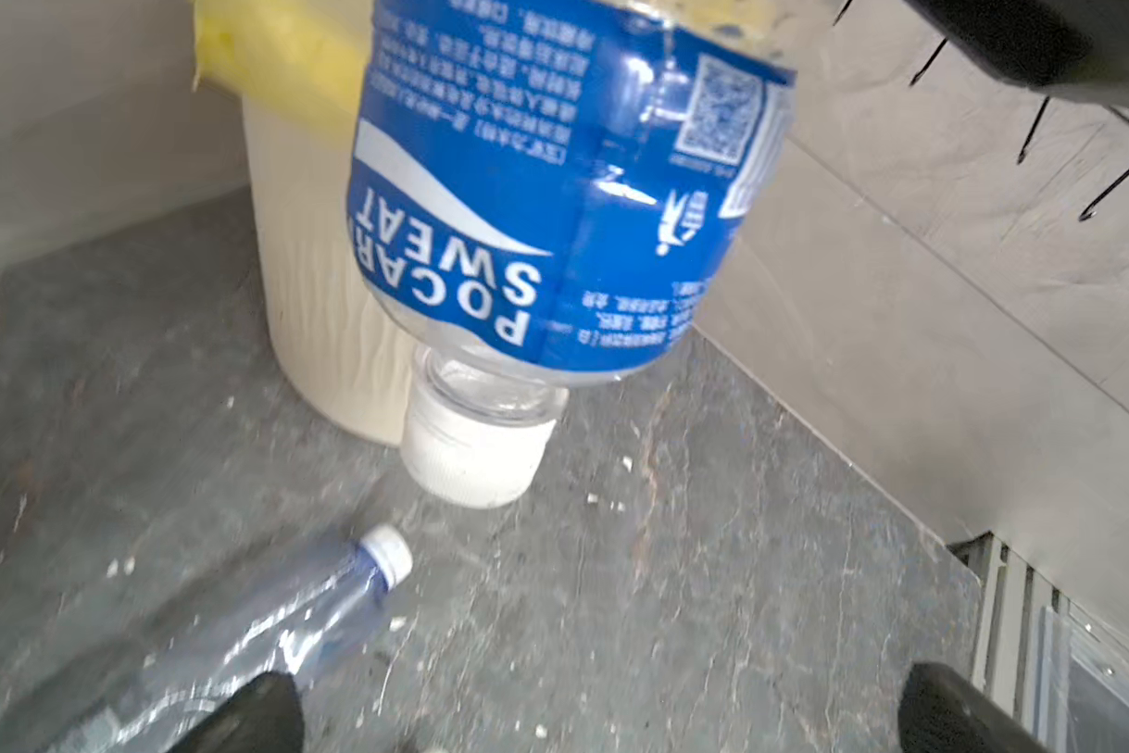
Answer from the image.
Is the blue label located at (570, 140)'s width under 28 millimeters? no
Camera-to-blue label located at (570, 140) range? 79 millimeters.
